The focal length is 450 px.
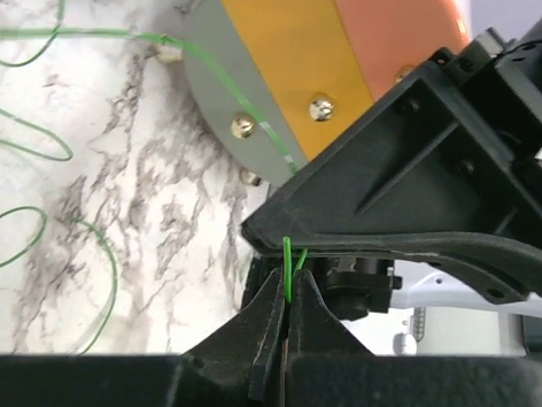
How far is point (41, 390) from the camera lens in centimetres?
3.3

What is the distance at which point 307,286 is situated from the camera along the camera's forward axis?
122 millimetres

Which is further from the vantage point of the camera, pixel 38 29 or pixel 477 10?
pixel 477 10

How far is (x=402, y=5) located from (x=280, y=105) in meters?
0.129

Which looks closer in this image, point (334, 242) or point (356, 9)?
point (334, 242)

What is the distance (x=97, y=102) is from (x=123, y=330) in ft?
0.568

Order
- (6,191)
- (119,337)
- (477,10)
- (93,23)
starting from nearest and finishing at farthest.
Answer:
1. (6,191)
2. (119,337)
3. (93,23)
4. (477,10)

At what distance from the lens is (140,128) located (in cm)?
39.0

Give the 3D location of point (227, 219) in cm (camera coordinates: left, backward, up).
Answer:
(4.3, -47.0, -1.6)

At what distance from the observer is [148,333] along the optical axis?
365 mm

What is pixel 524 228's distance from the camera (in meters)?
0.157

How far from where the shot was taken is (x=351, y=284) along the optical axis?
0.419m

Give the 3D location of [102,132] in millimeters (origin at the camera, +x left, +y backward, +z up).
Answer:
(127, -357, 53)

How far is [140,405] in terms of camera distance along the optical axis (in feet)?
0.104

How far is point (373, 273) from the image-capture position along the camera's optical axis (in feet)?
1.384

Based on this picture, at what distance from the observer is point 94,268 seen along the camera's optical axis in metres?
0.333

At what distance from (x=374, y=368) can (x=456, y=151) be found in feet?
0.477

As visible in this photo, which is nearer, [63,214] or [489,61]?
[489,61]

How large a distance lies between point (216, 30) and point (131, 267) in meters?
0.196

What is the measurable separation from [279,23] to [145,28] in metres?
0.138

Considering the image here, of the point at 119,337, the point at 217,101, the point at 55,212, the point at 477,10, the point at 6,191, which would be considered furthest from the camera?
the point at 477,10

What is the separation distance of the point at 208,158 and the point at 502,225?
341mm

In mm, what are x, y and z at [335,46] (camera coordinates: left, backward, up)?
(-49, -339, 117)
